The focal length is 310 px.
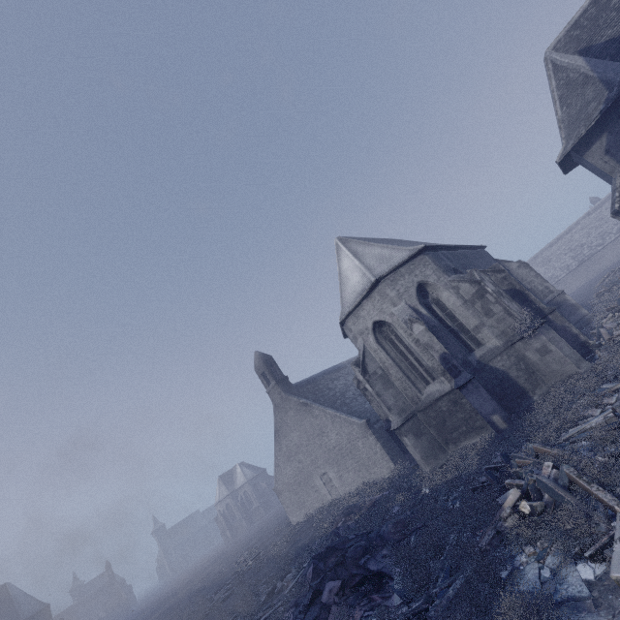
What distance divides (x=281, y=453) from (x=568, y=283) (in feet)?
185

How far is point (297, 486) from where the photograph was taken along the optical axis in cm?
2512

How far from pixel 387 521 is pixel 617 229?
207ft

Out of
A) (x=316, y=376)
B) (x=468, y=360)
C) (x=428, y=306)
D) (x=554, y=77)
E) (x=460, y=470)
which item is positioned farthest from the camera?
(x=316, y=376)

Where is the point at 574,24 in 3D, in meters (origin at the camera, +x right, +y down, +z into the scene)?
(12.09, -13.01, 14.14)

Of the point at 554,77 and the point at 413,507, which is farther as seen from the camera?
the point at 554,77

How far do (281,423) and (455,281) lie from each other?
18.3m

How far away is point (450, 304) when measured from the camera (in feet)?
43.8

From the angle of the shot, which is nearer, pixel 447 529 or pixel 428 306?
pixel 447 529

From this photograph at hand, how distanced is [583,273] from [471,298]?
180ft

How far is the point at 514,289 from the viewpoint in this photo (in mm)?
14305

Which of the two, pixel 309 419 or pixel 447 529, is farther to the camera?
pixel 309 419

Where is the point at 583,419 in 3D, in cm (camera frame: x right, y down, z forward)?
(703, 283, 797)

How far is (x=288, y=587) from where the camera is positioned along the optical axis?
39.8ft

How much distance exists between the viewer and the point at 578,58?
521 inches

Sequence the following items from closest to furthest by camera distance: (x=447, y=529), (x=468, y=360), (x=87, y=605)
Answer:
1. (x=447, y=529)
2. (x=468, y=360)
3. (x=87, y=605)

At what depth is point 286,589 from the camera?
1209 cm

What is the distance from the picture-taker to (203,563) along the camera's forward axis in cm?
5884

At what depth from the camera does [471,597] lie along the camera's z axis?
4.88 m

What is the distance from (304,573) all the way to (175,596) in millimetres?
41856

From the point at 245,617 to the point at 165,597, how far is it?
53532 mm

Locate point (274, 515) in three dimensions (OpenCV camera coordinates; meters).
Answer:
(-5.50, 32.02, 48.22)

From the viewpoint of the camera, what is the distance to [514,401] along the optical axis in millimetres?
11438
